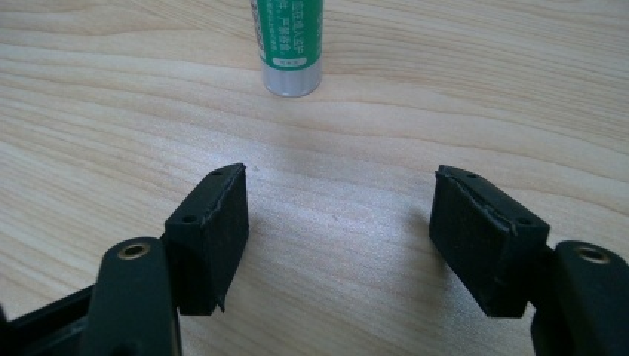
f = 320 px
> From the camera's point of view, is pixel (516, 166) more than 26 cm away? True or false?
False.
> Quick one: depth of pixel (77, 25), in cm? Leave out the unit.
16
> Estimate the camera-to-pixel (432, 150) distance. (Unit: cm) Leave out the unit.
12
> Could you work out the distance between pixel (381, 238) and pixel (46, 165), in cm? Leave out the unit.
12
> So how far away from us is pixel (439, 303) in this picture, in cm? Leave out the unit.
9
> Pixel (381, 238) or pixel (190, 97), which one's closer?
pixel (381, 238)
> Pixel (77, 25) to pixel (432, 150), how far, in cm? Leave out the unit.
17
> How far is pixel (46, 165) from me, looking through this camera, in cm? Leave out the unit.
12
